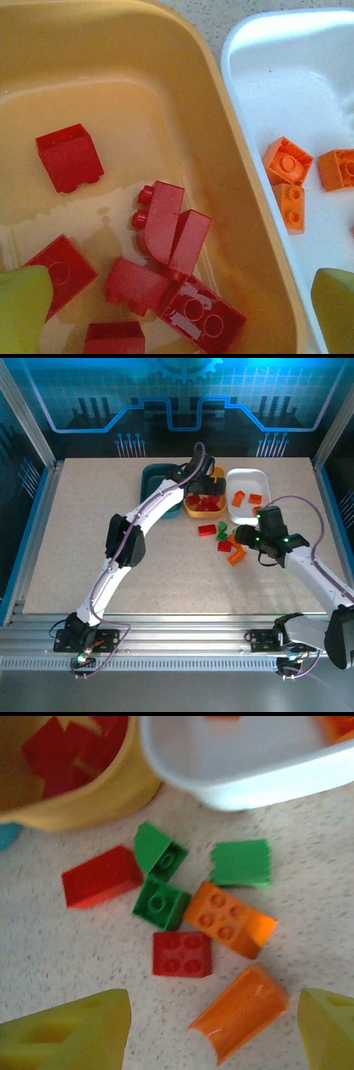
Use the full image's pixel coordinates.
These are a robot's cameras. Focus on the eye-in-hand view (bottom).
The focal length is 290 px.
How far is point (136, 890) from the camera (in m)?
0.24
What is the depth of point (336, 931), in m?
0.19
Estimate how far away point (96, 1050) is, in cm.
6.9
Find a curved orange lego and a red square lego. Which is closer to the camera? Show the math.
Curved orange lego: at (241, 1011), depth ~ 17.8 cm
Red square lego: at (182, 954), depth ~ 20.2 cm
Comparison: 17.8 < 20.2
Closer to the camera: curved orange lego
